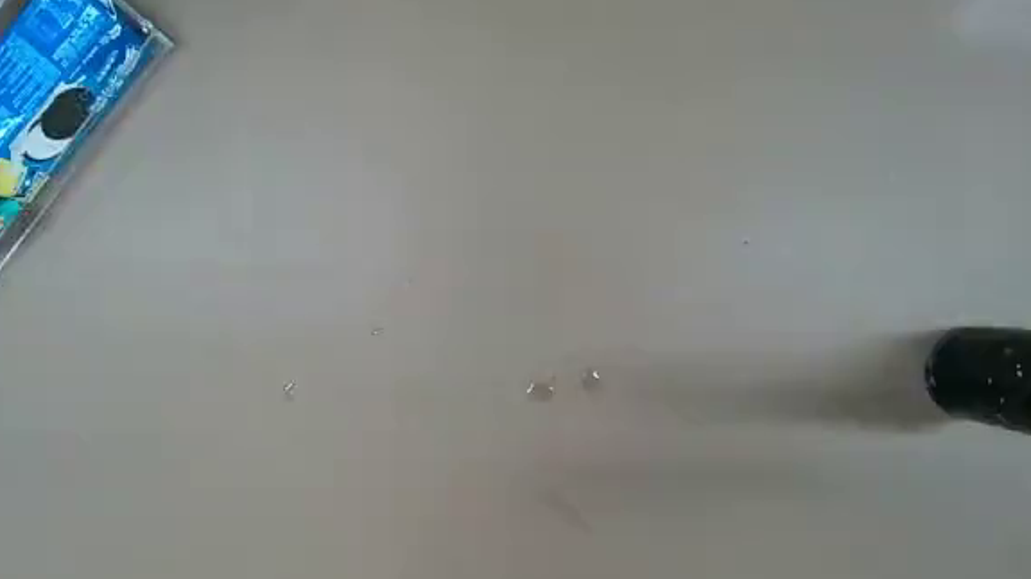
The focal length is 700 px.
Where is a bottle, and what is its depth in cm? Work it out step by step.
Position in the image: (988, 373)
Edge pixels: (987, 328), (987, 422)
Size in pixels = 422 - 328 = 94 px
Actual size ≈ 8.0 cm
Depth = focal length · actual size / size in pixels = 700 · 8.0 / 94 = 59.6 cm
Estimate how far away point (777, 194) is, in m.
0.618
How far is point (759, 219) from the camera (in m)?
0.620
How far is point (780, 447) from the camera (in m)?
0.646
